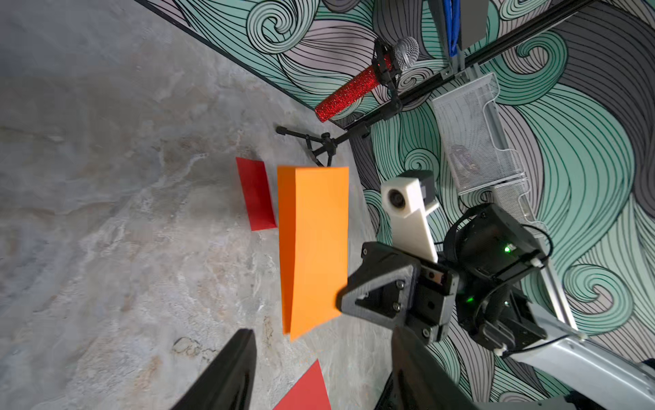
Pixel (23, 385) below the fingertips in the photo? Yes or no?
Yes.
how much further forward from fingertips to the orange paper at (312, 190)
9.0 cm in the pointing direction.
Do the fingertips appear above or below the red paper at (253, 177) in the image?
In the image, the fingertips are below the red paper at (253, 177).
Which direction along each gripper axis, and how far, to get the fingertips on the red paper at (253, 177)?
It's 12.3 cm left, 4.8 cm down and 32.2 cm forward in the gripper's frame.
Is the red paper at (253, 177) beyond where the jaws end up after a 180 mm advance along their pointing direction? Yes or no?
yes
